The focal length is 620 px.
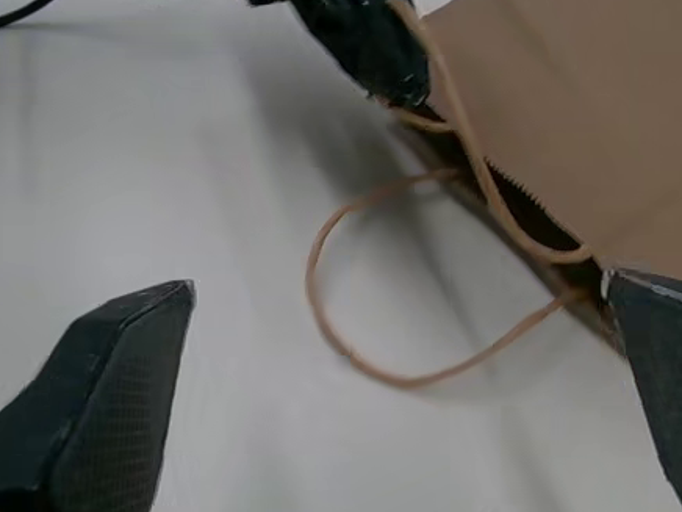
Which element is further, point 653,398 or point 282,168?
point 282,168

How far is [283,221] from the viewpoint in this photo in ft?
0.840

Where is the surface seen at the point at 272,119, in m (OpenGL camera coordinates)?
(-0.032, 0.064, -0.290)

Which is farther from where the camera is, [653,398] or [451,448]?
[451,448]

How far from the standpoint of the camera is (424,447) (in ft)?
0.673

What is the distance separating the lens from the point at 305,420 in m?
0.207

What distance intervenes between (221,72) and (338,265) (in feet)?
0.417

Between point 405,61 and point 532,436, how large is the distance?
0.131 meters

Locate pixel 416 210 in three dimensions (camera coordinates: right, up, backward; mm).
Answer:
(33, 20, -265)

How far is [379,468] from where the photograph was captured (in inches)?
7.86

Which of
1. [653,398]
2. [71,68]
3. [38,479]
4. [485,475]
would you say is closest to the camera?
[38,479]

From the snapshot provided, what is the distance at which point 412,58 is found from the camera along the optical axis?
0.623 feet

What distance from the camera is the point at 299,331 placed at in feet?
0.747

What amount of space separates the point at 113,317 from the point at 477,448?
15.8cm

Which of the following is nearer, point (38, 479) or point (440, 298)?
point (38, 479)

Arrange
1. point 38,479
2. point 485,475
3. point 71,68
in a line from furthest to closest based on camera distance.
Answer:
point 71,68, point 485,475, point 38,479

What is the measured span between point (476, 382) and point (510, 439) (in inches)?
0.87

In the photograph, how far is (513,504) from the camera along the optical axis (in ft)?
0.644

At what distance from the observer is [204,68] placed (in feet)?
1.006

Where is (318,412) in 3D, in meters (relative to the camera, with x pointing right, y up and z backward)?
(-0.008, -0.052, -0.209)

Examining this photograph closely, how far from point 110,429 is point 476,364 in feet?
0.571

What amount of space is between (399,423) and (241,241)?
0.094 meters

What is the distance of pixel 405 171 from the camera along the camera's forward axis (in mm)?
277
